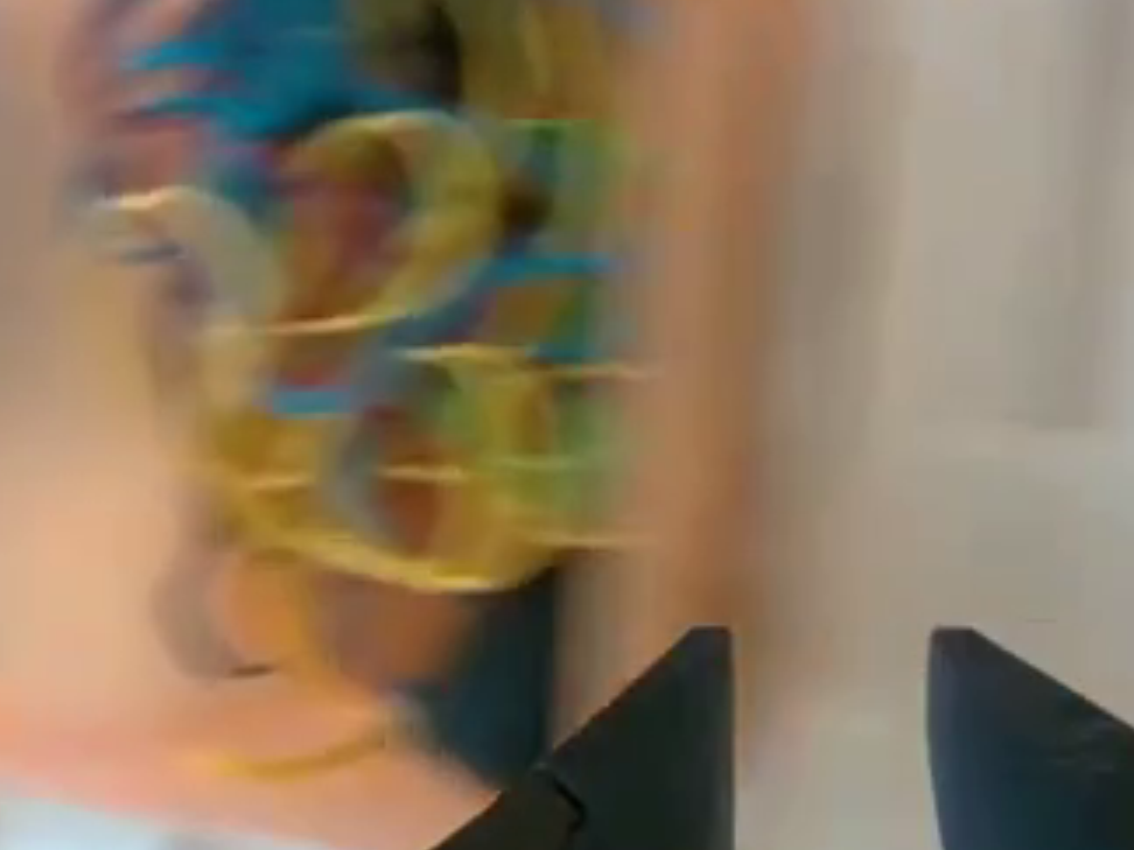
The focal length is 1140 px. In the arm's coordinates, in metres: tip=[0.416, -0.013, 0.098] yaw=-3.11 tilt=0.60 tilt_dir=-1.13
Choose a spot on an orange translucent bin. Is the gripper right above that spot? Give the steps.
Orange translucent bin: at (33, 694)
Where the gripper would land: (927, 687)
Offset right in the image ≈ -0.184 m
Offset up in the image ≈ -0.001 m
Image right, in the arm's axes = (cos(yaw), sin(yaw)) = (cos(-3.11), sin(-3.11)) = (-1.000, -0.032)
Image up, in the arm's axes = (-sin(yaw), cos(yaw)) = (0.032, -1.000)
Move = offset right * image right + offset up * image up = -0.184 * (-1.000, -0.032) + (-0.001) * (0.032, -1.000) = (0.184, 0.007) m
Target = tip + move = (0.416, -0.013) + (0.184, 0.007) = (0.600, -0.006) m
Length of the move = sqrt(0.184^2 + 0.007^2) = 0.184 m
Lined up (within 0.02 m)? 0.184 >= 0.02, so no
